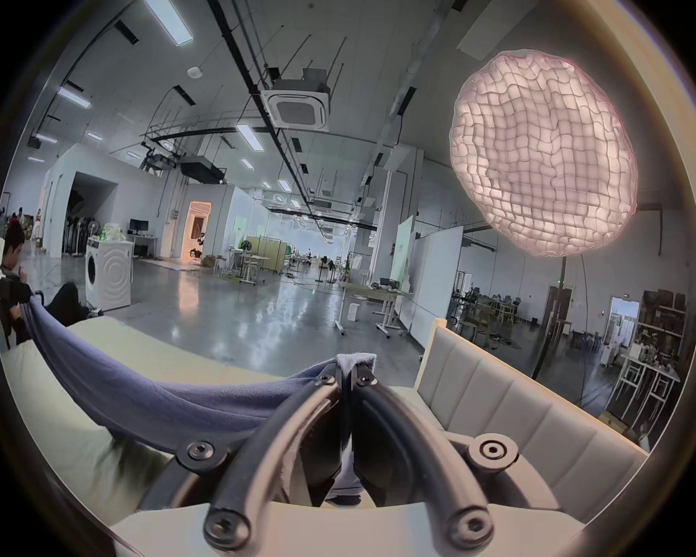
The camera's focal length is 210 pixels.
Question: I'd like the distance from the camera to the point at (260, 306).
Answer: It's 3.53m away.

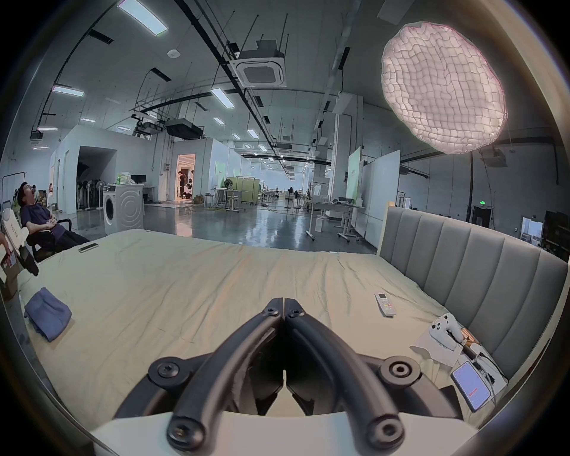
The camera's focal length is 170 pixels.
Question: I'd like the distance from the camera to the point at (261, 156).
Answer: It's 6.97m away.

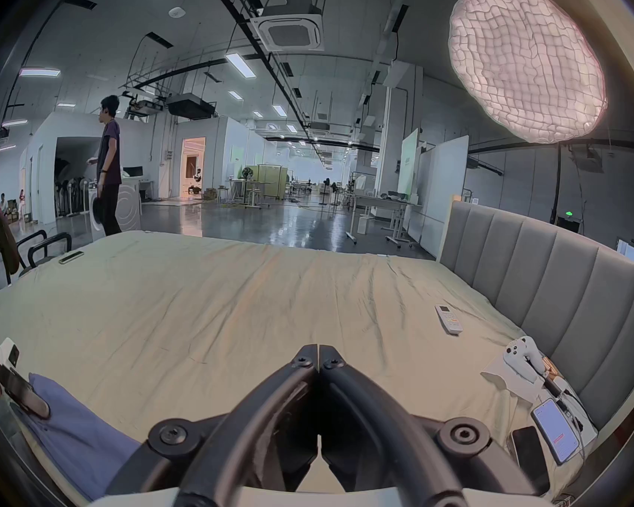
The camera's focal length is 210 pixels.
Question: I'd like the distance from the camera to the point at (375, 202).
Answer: It's 3.09m away.

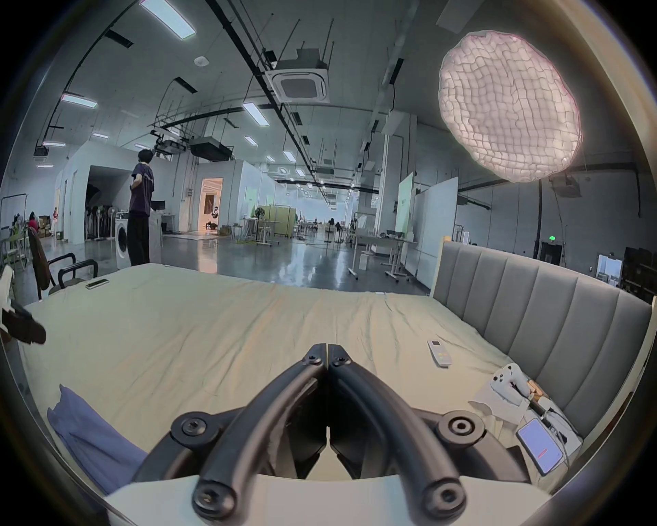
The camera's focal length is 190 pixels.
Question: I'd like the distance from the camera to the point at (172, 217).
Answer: It's 5.64m away.

